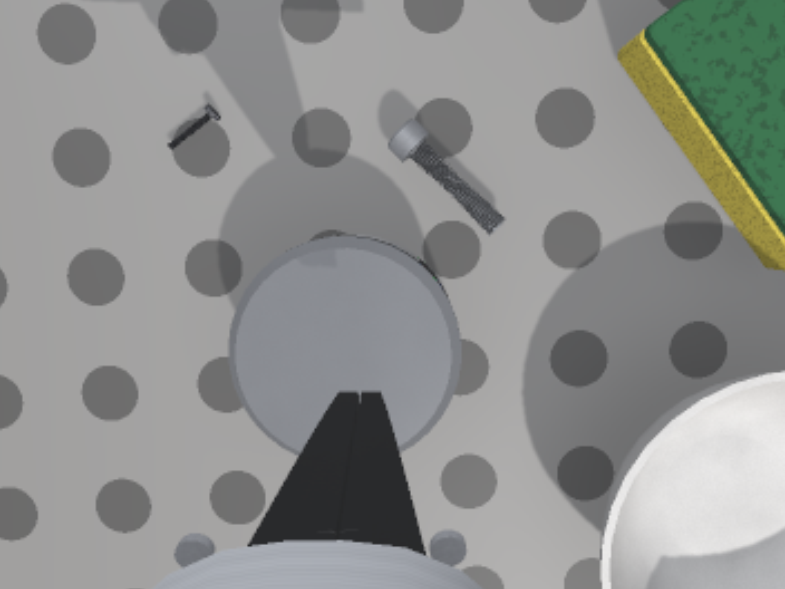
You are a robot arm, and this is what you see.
From the hand camera's perspective, the can at (x=344, y=338) is offset from the gripper centerline by 4 mm up.
From the hand camera's perspective, the bolt at (x=415, y=148) is offset from the gripper centerline by 68 mm up.
From the hand camera's perspective, the bolt at (x=192, y=128) is offset from the gripper centerline by 76 mm up.
